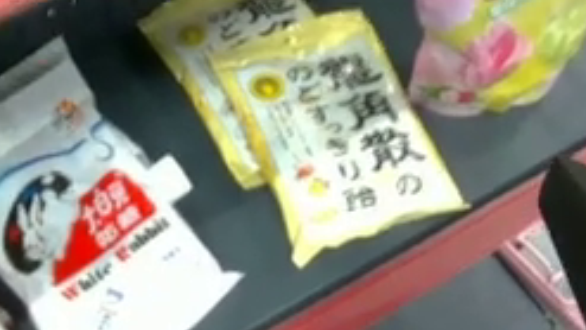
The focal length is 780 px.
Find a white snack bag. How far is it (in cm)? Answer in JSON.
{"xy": [60, 212], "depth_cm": 53.3}
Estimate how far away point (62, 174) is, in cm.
54.3
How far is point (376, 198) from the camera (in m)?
0.554
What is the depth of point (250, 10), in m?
0.641
